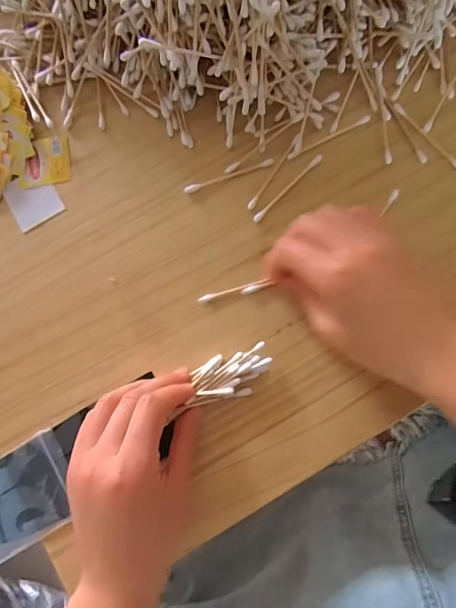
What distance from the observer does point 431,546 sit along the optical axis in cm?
34.8

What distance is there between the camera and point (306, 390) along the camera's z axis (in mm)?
308

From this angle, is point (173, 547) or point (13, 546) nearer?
point (173, 547)

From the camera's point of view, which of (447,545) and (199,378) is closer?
(199,378)

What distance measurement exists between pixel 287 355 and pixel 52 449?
0.19m

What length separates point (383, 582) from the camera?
0.31 metres

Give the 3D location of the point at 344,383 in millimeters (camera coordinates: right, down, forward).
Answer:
(85, 58, 308)

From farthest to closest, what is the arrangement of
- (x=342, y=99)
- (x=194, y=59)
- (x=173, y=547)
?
(x=342, y=99)
(x=194, y=59)
(x=173, y=547)

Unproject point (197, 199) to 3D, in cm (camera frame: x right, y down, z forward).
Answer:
(-2.4, -8.2, 33.0)

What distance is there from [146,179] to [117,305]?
0.336 ft

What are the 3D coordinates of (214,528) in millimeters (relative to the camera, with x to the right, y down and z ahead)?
(-9, 158, 296)

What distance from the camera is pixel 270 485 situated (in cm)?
30.5

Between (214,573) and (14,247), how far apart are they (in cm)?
31.2

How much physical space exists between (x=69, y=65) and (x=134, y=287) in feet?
0.61

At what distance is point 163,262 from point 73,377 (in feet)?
0.37

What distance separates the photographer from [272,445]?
0.31m

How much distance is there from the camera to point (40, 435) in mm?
315

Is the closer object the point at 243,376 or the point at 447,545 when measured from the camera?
the point at 243,376

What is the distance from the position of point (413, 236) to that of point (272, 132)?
5.30 inches

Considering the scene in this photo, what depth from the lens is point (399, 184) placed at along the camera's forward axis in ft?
1.06

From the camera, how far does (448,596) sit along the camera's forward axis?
292mm

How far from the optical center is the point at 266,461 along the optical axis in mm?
307

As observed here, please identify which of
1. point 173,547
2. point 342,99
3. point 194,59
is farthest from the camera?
point 342,99
